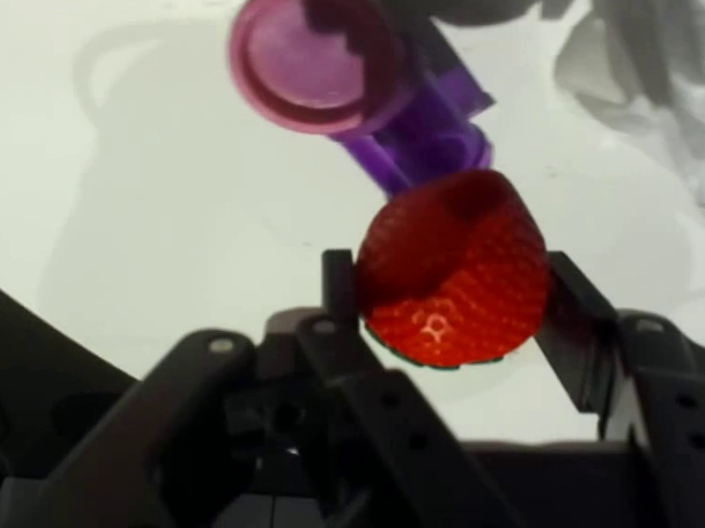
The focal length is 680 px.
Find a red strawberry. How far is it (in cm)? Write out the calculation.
Pixel: (453, 270)
Endpoints: (418, 188), (484, 360)
Apparent span = √((484 − 418)² + (360 − 188)²) = 184 px
Physical span ≈ 4.0 cm
Distance from the camera = focal length × physical span ÷ apparent span = 680 × 4.0 ÷ 184 = 14.8 cm
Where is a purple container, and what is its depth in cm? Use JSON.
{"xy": [428, 145], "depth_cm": 23.7}
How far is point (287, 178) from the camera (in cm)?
30.5
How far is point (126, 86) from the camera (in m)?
0.277
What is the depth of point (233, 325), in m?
0.387
